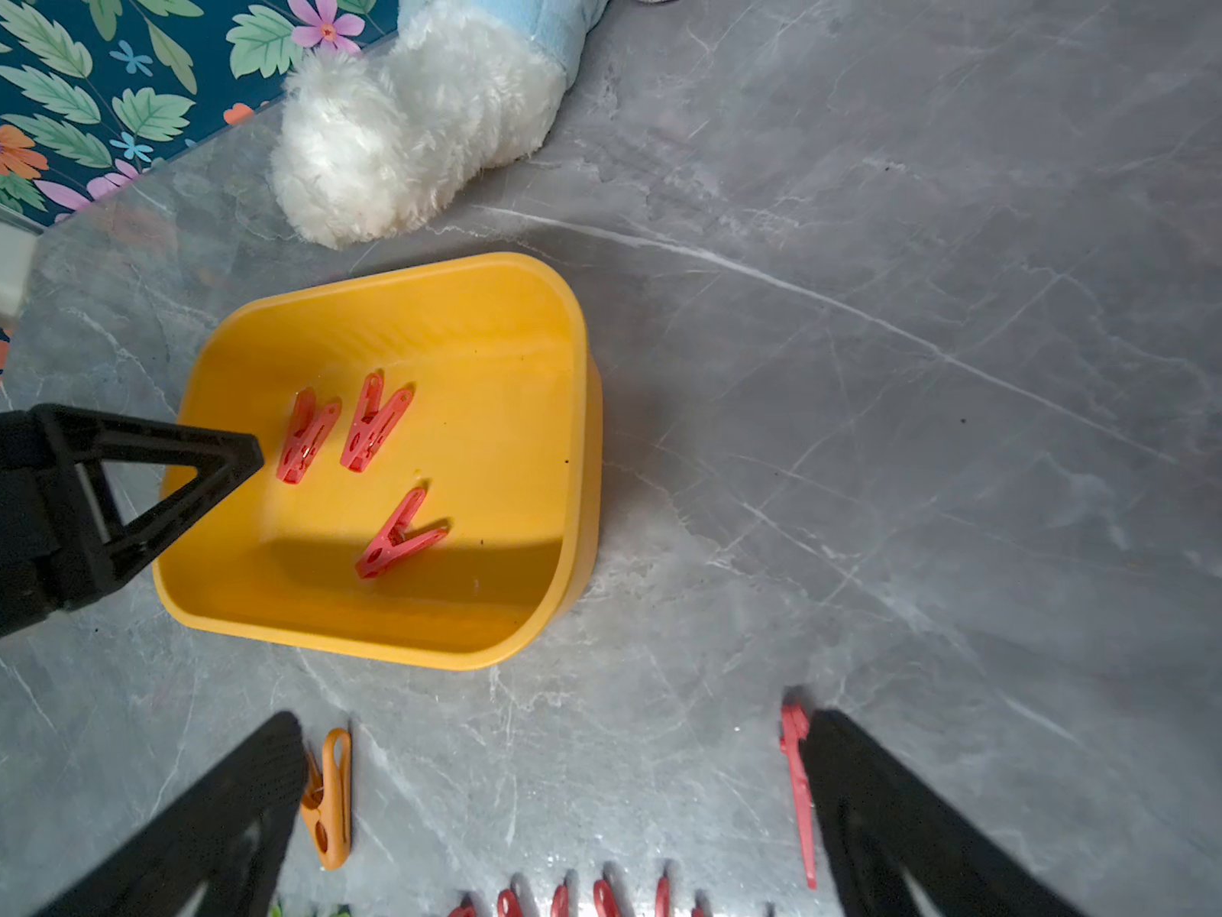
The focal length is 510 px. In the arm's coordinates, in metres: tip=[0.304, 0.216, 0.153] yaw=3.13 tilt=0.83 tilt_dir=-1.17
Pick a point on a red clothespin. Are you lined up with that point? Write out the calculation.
Red clothespin: at (375, 422)
Going straight down, the gripper lands at: (676, 666)
Offset right in the picture ≈ -0.165 m
Offset up in the picture ≈ 0.121 m
Picture right, in the arm's axes = (cos(yaw), sin(yaw)) = (cos(3.13), sin(3.13)) = (-1.000, 0.012)
Picture up, in the arm's axes = (-sin(yaw), cos(yaw)) = (-0.012, -1.000)
Move = offset right × picture right + offset up × picture up = -0.165 × (-1.000, 0.012) + 0.121 × (-0.012, -1.000) = (0.164, -0.123) m
Goal = tip + move = (0.304, 0.216) + (0.164, -0.123) = (0.468, 0.093) m
Length of the move = √(0.164² + (-0.123)²) = 0.205 m
Lined up (within 0.02 m)? 0.205 ≥ 0.02, so no
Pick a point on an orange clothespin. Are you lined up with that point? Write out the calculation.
Orange clothespin: at (329, 785)
Going straight down, the gripper lands at: (676, 666)
Offset right in the picture ≈ -0.176 m
Offset up in the picture ≈ -0.060 m
Picture right, in the arm's axes = (cos(yaw), sin(yaw)) = (cos(3.13), sin(3.13)) = (-1.000, 0.012)
Picture up, in the arm's axes = (-sin(yaw), cos(yaw)) = (-0.012, -1.000)
Move = offset right × picture right + offset up × picture up = -0.176 × (-1.000, 0.012) + (-0.060) × (-0.012, -1.000) = (0.177, 0.058) m
Goal = tip + move = (0.304, 0.216) + (0.177, 0.058) = (0.481, 0.274) m
Length of the move = √(0.177² + 0.058²) = 0.186 m
Lined up (within 0.02 m)? 0.186 ≥ 0.02, so no
